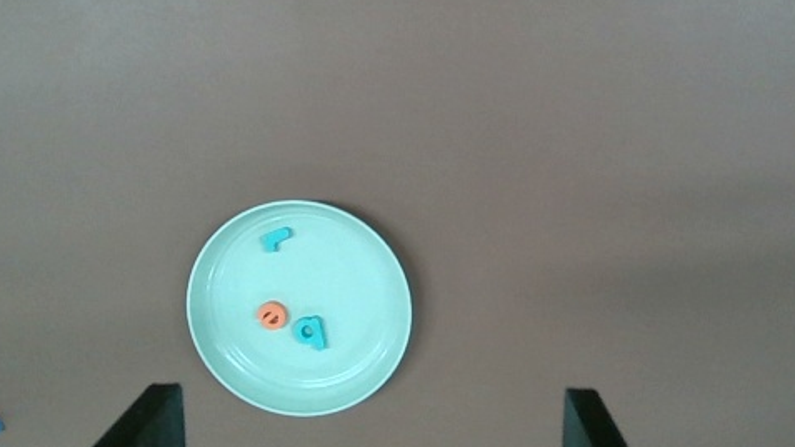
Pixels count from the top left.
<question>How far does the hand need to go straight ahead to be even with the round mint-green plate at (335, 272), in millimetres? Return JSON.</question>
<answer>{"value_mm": 408}</answer>
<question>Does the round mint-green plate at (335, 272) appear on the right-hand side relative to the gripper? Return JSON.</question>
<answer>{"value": false}</answer>
